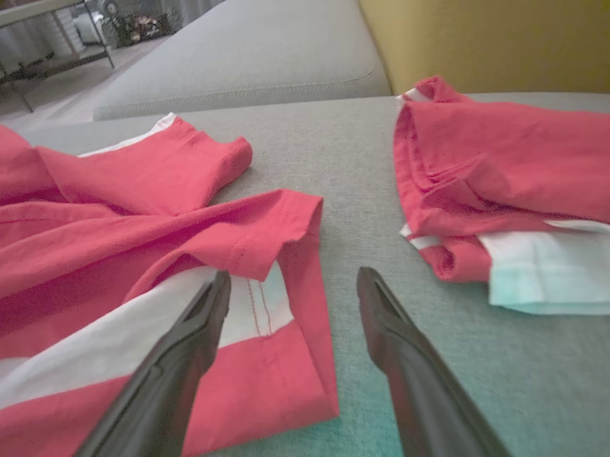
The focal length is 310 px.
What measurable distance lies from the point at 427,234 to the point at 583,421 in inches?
3.59

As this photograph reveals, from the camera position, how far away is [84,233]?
5.93 inches

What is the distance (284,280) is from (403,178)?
101 mm

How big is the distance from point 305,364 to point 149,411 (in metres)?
0.07

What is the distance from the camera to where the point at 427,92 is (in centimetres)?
22.8

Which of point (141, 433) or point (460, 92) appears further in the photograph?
point (460, 92)

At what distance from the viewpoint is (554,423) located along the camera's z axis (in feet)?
0.36

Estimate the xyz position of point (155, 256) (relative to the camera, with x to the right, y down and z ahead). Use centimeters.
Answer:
(-7.6, 1.4, 15.4)

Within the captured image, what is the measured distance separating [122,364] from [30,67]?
3.19 m

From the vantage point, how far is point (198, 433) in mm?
106

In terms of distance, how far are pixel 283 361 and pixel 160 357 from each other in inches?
2.53

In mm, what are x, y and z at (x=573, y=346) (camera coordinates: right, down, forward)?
(110, 48, 126)

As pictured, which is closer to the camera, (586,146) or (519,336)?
(519,336)

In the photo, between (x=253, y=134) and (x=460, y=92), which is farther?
(x=460, y=92)

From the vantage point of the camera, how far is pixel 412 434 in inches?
2.51

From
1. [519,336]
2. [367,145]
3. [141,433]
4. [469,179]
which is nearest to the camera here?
[141,433]

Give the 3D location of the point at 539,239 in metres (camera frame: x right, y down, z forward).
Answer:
(0.106, 0.005, 0.144)

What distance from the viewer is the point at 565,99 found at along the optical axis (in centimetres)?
34.0

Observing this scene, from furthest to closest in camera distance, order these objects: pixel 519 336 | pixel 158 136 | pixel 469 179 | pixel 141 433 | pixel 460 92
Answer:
pixel 460 92, pixel 158 136, pixel 469 179, pixel 519 336, pixel 141 433

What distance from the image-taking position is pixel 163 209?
0.20m

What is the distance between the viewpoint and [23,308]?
0.15 meters

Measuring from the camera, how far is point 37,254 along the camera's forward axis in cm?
14.0

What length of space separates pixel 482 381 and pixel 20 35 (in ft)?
11.94
